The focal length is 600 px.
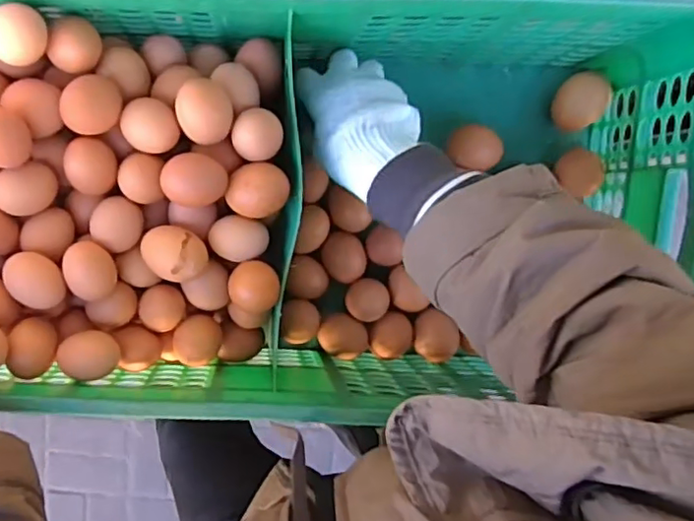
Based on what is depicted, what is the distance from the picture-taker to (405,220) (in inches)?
18.35

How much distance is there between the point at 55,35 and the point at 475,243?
0.35 metres

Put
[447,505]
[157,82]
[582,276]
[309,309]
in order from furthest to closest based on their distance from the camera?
[309,309], [157,82], [582,276], [447,505]

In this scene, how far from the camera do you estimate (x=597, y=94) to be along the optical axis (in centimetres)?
61.5

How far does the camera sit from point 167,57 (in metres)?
0.50

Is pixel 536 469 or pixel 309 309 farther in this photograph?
pixel 309 309

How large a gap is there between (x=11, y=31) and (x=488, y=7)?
0.35 meters

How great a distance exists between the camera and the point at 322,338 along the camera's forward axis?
1.980 feet

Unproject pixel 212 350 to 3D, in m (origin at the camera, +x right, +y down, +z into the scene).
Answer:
(-0.123, 0.081, 0.523)

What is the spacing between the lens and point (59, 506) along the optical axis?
1.42 metres

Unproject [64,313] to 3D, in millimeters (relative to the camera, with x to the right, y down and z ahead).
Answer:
(-254, 47, 499)

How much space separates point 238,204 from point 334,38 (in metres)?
0.18

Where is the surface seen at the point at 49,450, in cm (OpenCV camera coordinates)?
(-76.2, 48.8, 139.4)

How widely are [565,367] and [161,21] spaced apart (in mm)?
389

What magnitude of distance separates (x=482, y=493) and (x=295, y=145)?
0.31m

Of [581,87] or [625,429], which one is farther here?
[581,87]

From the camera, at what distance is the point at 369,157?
49.4cm

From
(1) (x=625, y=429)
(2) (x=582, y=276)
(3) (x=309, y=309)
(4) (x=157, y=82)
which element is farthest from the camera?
(3) (x=309, y=309)

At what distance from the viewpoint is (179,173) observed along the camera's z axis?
468 millimetres

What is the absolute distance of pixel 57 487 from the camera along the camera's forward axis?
1424 mm

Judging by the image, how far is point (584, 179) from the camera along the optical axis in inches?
24.07

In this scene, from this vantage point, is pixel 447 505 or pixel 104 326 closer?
pixel 447 505

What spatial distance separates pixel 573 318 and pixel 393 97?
0.839 ft
